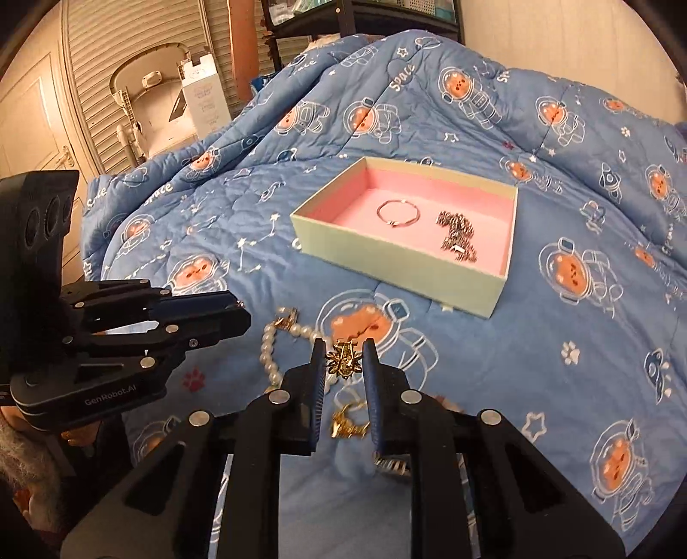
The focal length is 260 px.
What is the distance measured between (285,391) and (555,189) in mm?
470

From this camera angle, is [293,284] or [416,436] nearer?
[416,436]

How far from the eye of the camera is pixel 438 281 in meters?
0.20

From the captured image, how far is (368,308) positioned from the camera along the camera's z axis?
21.9cm

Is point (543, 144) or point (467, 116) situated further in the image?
point (467, 116)

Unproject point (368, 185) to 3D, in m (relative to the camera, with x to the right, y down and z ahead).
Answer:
(0.036, -0.127, 0.351)

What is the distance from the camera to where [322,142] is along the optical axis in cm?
44.5

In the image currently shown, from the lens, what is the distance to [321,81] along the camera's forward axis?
39.6 cm

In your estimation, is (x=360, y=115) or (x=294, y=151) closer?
(x=360, y=115)

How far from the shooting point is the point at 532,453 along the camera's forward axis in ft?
0.15

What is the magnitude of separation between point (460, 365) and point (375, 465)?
0.09 metres

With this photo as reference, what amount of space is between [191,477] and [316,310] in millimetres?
181

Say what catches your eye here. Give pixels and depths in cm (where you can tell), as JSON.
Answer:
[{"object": "small gold charm", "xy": [343, 360], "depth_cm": 11.7}, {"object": "pearl bracelet", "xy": [275, 348]}]

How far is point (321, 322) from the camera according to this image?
0.21 metres

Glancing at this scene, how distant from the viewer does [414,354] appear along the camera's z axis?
7.17 inches

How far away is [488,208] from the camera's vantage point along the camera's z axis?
26.9 cm

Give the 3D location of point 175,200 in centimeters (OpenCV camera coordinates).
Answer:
(-32.6, -15.1, 42.5)

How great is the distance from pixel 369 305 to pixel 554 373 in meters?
0.17
